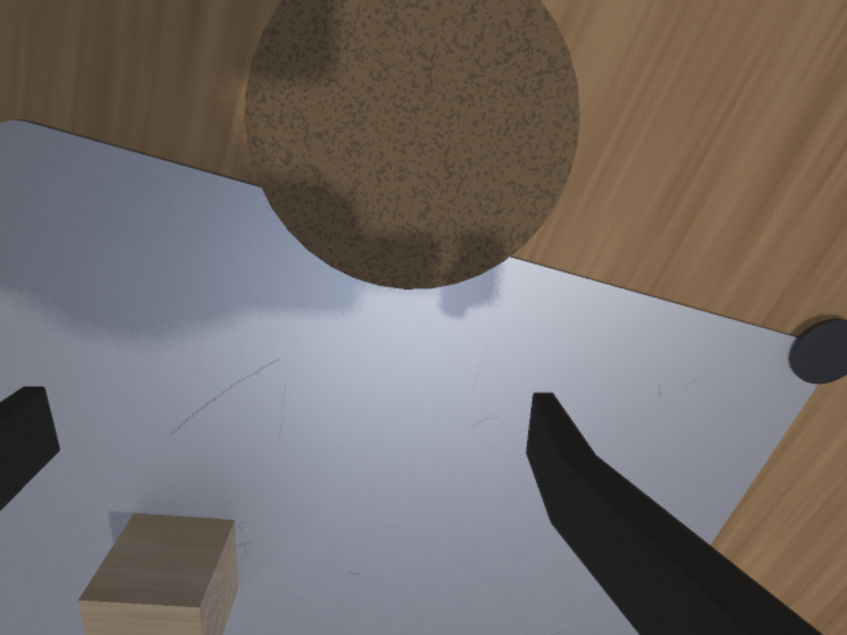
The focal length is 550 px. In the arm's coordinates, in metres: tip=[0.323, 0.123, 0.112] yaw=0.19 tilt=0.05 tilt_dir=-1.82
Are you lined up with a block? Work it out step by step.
Block: at (164, 578)
Spot straight below the gripper: (336, 302)
Gap right in the picture ≈ -0.056 m
Gap up in the picture ≈ -0.088 m
Picture right, in the arm's axes = (cos(yaw), sin(yaw)) = (cos(0.19), sin(0.19)) = (0.982, 0.189)
Picture up, in the arm's axes = (-sin(yaw), cos(yaw)) = (-0.189, 0.982)
Move = gap right * picture right + gap up * picture up = -0.056 * (0.982, 0.189) + (-0.088) * (-0.189, 0.982) = (-0.038, -0.097) m
New position = tip + move = (0.323, 0.123) + (-0.038, -0.097) = (0.285, 0.026) m
Length of the move = sqrt((-0.038)^2 + (-0.097)^2) = 0.104 m
Lined up (within 0.02 m)? 0.104 >= 0.02, so no
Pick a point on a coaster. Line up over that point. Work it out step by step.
Coaster: at (412, 131)
Spot straight below the gripper: (336, 302)
Gap right in the picture ≈ 0.022 m
Gap up in the picture ≈ 0.051 m
Picture right, in the arm's axes = (cos(yaw), sin(yaw)) = (cos(0.19), sin(0.19)) = (0.982, 0.189)
Picture up, in the arm's axes = (-sin(yaw), cos(yaw)) = (-0.189, 0.982)
Move = gap right * picture right + gap up * picture up = 0.022 * (0.982, 0.189) + 0.051 * (-0.189, 0.982) = (0.012, 0.054) m
New position = tip + move = (0.323, 0.123) + (0.012, 0.054) = (0.335, 0.177) m
Length of the move = sqrt(0.012^2 + 0.054^2) = 0.055 m
Lined up before the move (within 0.02 m)? 0.055 >= 0.02, so no
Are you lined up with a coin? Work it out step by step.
Coin: at (821, 352)
Spot straight below the gripper: (336, 302)
Gap right in the picture ≈ 0.154 m
Gap up in the picture ≈ -0.012 m
Picture right, in the arm's axes = (cos(yaw), sin(yaw)) = (cos(0.19), sin(0.19)) = (0.982, 0.189)
Picture up, in the arm's axes = (-sin(yaw), cos(yaw)) = (-0.189, 0.982)
Move = gap right * picture right + gap up * picture up = 0.154 * (0.982, 0.189) + (-0.012) * (-0.189, 0.982) = (0.153, 0.017) m
New position = tip + move = (0.323, 0.123) + (0.153, 0.017) = (0.476, 0.140) m
Length of the move = sqrt(0.153^2 + 0.017^2) = 0.154 m
Lined up (within 0.02 m)? 0.154 >= 0.02, so no
